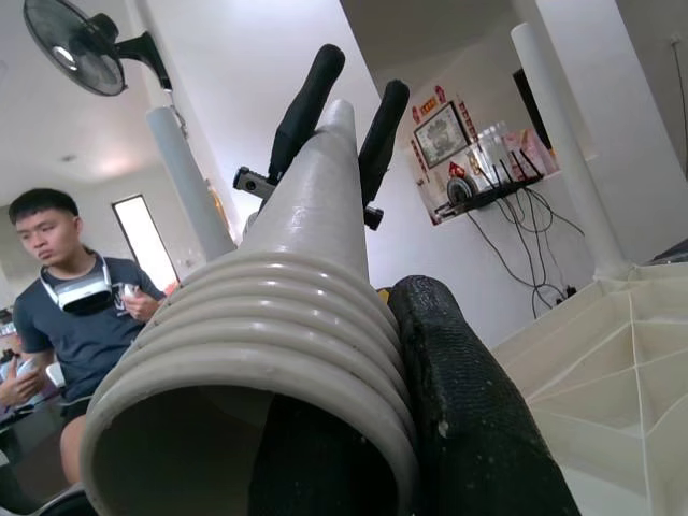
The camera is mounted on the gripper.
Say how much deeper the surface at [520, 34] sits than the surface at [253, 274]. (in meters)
Roughly 0.596 m.

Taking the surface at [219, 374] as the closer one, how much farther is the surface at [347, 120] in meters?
Roughly 0.241 m.

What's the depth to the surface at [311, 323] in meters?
Roughly 0.065 m.

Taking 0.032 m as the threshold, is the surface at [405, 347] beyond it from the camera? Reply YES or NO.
YES.

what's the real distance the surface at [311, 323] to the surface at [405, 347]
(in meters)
Roughly 0.016 m.

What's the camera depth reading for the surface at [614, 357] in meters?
Roughly 0.452 m.

